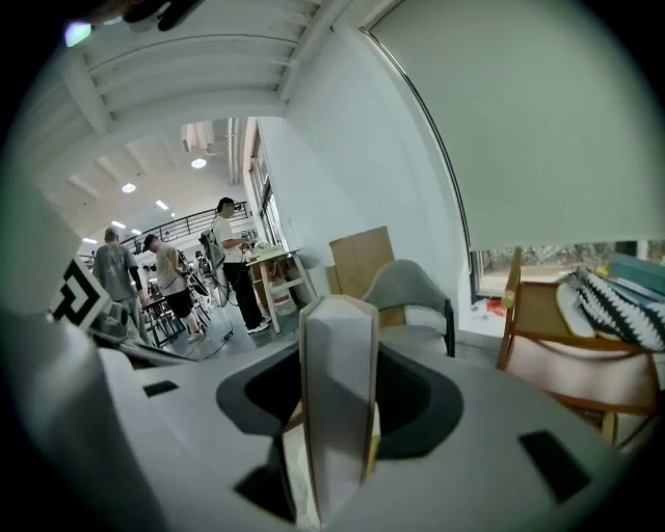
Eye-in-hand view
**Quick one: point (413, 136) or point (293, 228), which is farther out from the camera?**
point (293, 228)

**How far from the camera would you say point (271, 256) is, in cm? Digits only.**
142

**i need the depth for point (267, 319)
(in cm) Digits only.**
186

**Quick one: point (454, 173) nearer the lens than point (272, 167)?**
yes

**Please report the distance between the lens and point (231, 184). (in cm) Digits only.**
510

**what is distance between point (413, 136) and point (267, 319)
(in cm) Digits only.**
220

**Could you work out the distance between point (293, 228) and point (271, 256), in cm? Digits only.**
86

